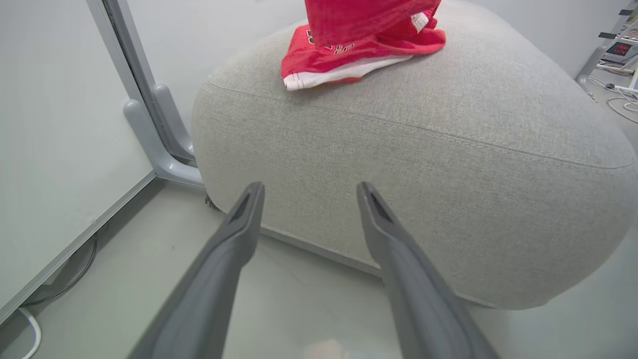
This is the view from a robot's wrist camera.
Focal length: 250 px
What depth would a depth sensor at the camera report for the seat at pixel <449, 149>?

Approximately 0.232 m.

Which is more close to camera, the point at <327, 265> or the point at <502, 107>?

The point at <502, 107>.

How far away from the viewer does the point at <65, 135> sit?

Approximately 0.372 m.

The point at <294, 80> is how far from the camera?

Approximately 0.261 m.

I'd like the distance from the camera to the point at <344, 90>.

Approximately 0.268 m.

The point at <142, 324> is how far from the camera?

Approximately 0.395 m.

What's the distance to the point at <468, 257> from the camera position?

Approximately 0.271 m.

